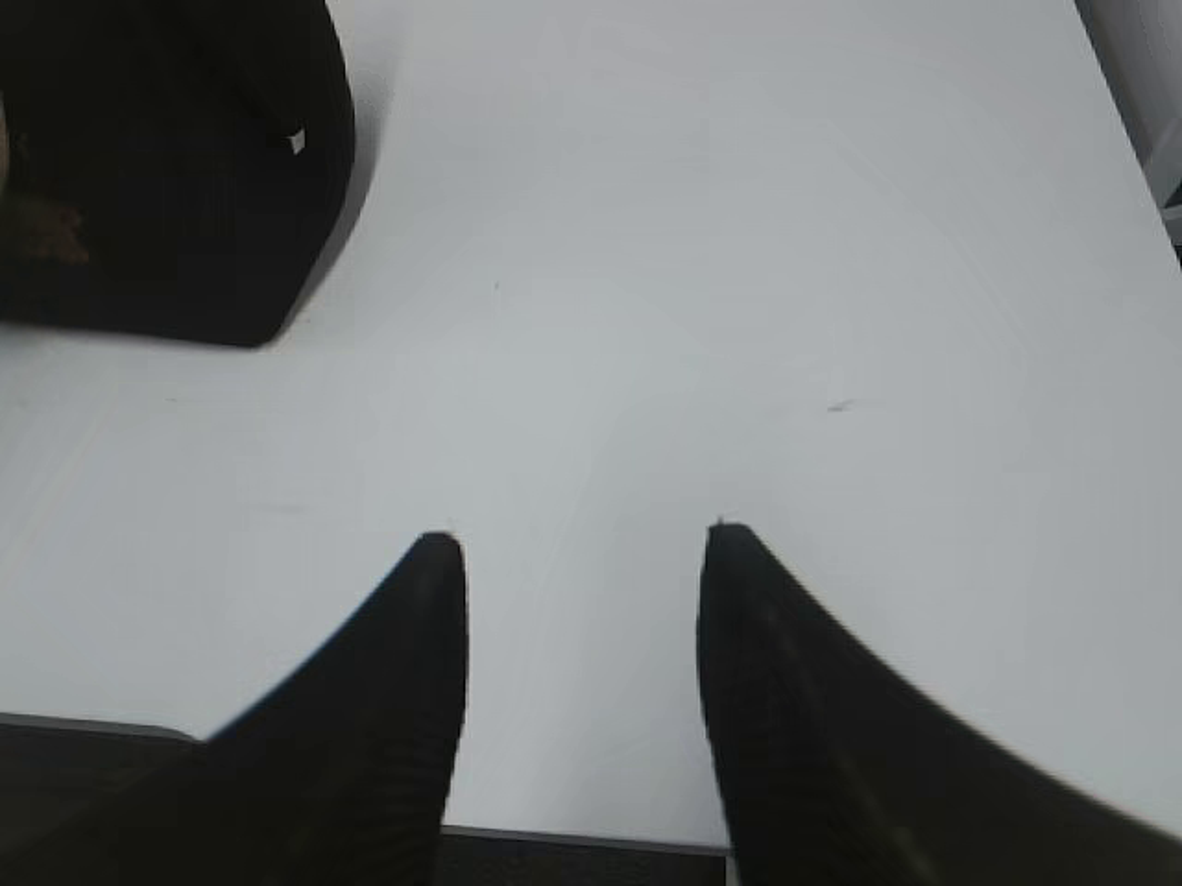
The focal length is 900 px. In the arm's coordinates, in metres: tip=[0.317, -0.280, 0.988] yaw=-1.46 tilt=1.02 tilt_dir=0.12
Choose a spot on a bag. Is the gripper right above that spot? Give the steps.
Bag: pixel (178, 130)
Where the gripper would land: (586, 850)
Error right in the image ~ -0.153 m
Error up in the image ~ 0.240 m
Image right, in the arm's axes = (cos(yaw), sin(yaw)) = (cos(-1.46), sin(-1.46)) = (0.111, -0.994)
Image up, in the arm's axes = (-sin(yaw), cos(yaw)) = (0.994, 0.111)
Move = error right * image right + error up * image up = -0.153 * (0.111, -0.994) + 0.240 * (0.994, 0.111) = (0.222, 0.179) m
New position = tip + move = (0.317, -0.280) + (0.222, 0.179) = (0.539, -0.101) m
Distance to move = sqrt(0.222**2 + 0.179**2) = 0.285 m
Lined up (within 0.02 m)? 0.285 >= 0.02, so no
